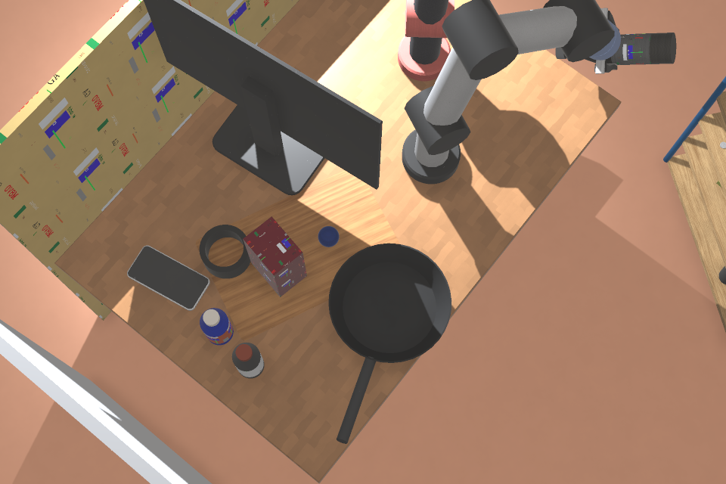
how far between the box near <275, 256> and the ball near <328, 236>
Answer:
0.6 ft
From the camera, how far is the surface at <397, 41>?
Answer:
7.2 ft
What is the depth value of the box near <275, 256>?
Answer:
6.2 ft
